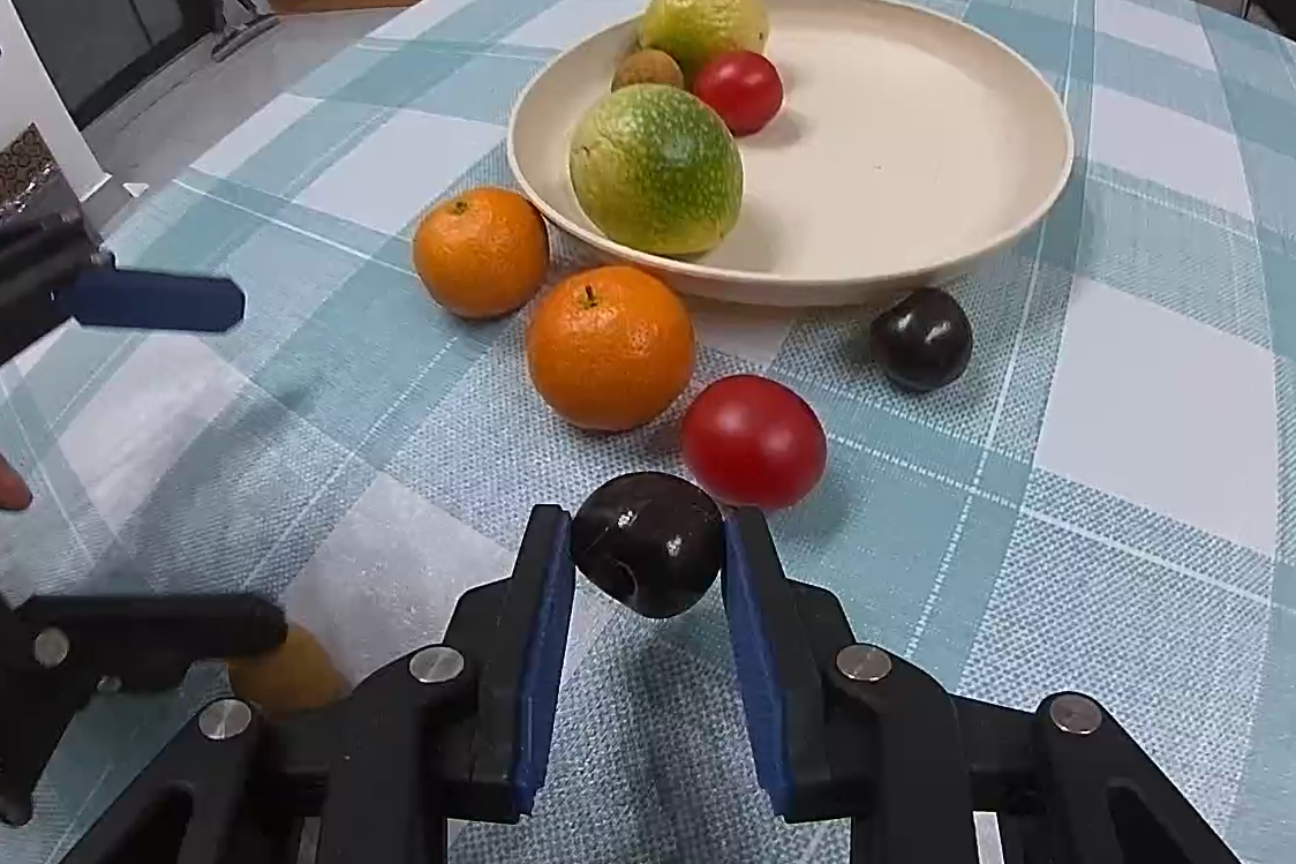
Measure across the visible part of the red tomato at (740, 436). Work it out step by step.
Physical span: about 3.2 cm
Edge pixels: (685, 409), (820, 477)
Span in the image = sqrt((820 - 685)^2 + (477 - 409)^2) = 151 px
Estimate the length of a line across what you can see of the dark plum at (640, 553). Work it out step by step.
Physical span: about 2.5 cm
Edge pixels: (613, 599), (686, 480)
Span in the image = sqrt((686 - 613)^2 + (599 - 480)^2) = 140 px
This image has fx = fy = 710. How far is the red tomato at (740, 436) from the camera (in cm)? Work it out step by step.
Distance from the camera = focal length * physical span / span in the image = 710 * 3.2 / 151 = 15.0 cm
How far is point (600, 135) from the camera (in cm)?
18.7
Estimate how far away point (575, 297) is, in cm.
16.8
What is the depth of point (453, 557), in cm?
16.3
